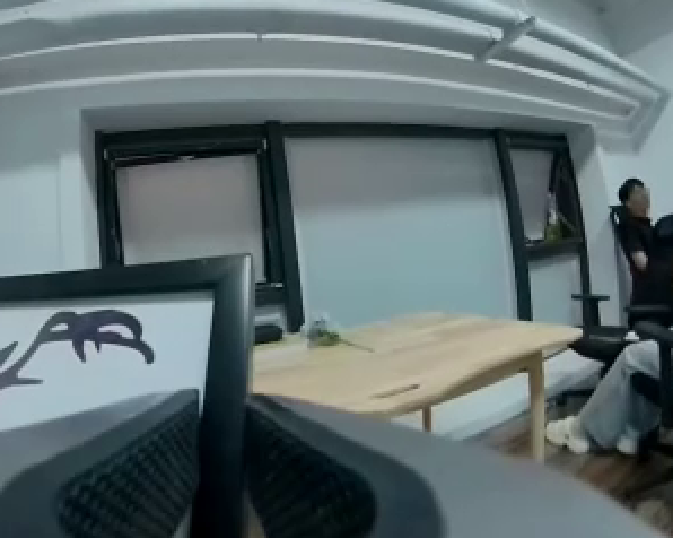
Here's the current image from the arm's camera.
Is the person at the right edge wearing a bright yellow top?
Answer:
No, the top is black.
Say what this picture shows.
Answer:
A gripper is held in front of a black-framed picture in a room with a wooden table, covered windows and people seated at the right.
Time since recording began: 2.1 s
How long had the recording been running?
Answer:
It had been running for 2.1 seconds.
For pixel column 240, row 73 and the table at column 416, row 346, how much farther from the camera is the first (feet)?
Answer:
My estimate is 0.8 ft.
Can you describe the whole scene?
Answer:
This is a pale-walled room with pipes running along the top and dark-framed windows with their shades down. A light wooden table stands below the windows, and a black-framed panel with a dark curving design is at the left. People are sitting on dark chairs at the right, and the gripper's dark textured fingers fill the bottom of the view.
